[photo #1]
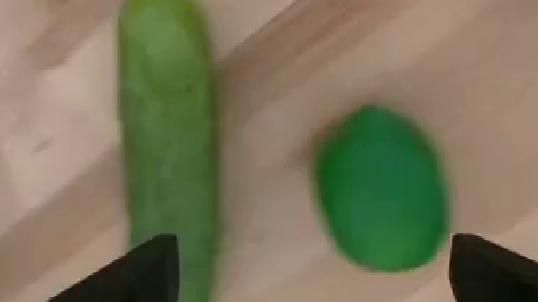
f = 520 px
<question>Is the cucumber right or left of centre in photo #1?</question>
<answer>Left.</answer>
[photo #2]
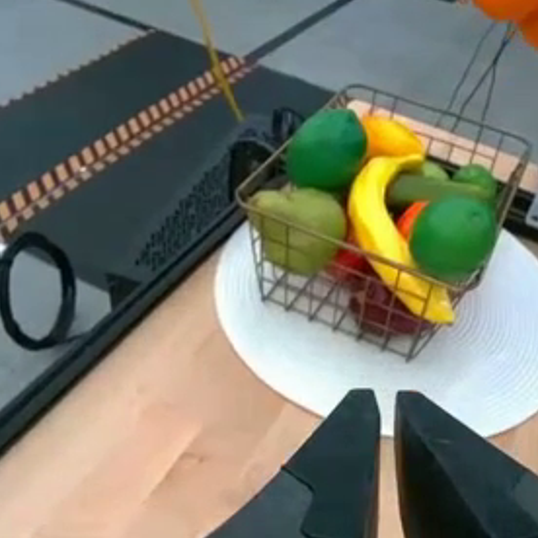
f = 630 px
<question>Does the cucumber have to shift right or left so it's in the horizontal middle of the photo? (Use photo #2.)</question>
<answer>Left.</answer>
